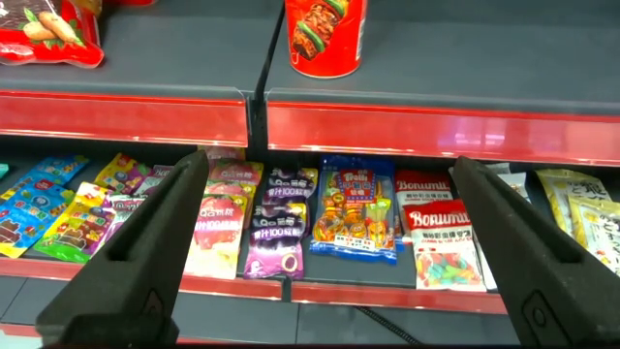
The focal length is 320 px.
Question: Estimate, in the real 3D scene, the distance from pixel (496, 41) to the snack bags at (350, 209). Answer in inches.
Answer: 15.0

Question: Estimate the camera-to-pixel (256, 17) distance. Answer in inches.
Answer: 13.7

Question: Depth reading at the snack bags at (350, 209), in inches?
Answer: 24.5

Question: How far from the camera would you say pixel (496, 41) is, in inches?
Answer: 12.3

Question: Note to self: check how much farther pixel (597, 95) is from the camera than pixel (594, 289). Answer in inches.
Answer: 7.3

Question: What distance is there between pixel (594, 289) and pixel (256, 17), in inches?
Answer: 14.4

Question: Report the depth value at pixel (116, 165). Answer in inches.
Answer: 29.1

